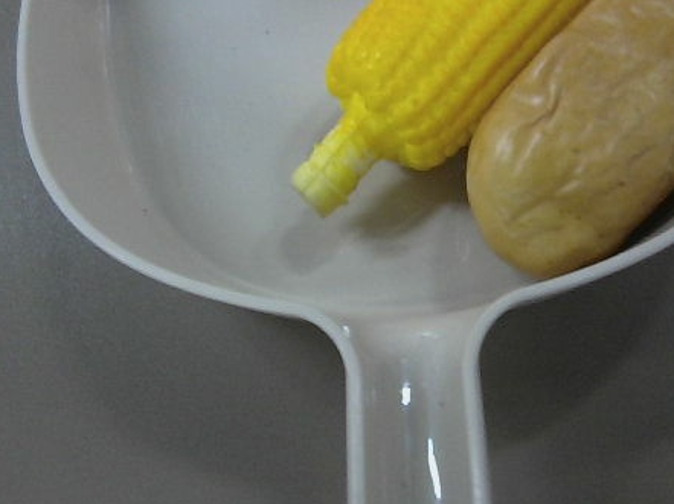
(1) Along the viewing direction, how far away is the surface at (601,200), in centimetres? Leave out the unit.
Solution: 18.2
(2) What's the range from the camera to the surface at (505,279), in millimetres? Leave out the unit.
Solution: 213
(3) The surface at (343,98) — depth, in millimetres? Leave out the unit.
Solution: 210
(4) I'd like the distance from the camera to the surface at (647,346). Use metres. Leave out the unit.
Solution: 0.219
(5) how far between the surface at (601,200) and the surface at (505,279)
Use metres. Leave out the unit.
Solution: 0.042
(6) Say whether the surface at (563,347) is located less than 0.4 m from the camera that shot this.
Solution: Yep.
